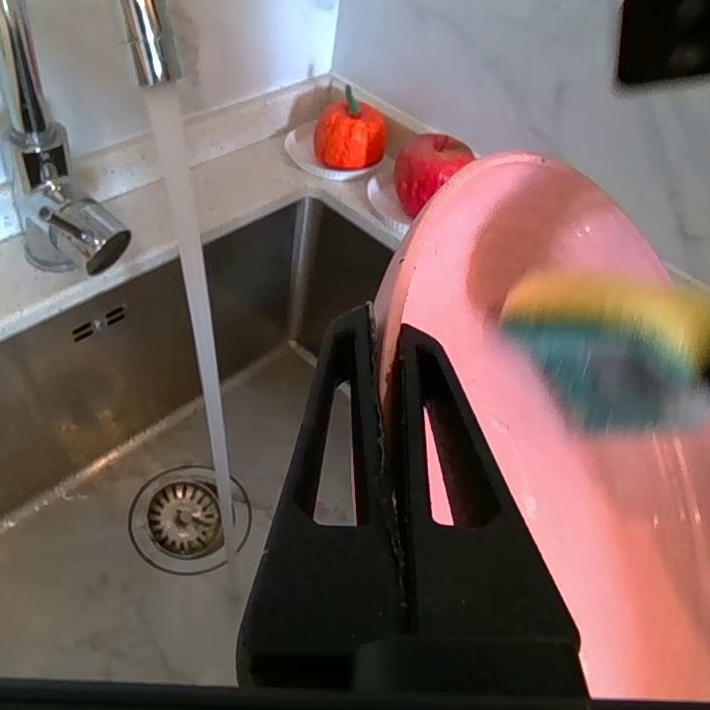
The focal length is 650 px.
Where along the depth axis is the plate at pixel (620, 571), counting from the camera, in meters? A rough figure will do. 0.22 meters
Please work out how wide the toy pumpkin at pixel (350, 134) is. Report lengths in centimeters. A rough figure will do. 8 centimeters
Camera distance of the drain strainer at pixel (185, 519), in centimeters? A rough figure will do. 67 centimeters
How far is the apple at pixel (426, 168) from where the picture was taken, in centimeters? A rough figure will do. 59 centimeters
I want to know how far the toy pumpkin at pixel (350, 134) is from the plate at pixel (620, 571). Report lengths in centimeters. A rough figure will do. 53 centimeters
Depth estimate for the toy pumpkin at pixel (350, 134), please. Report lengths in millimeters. 645 millimeters
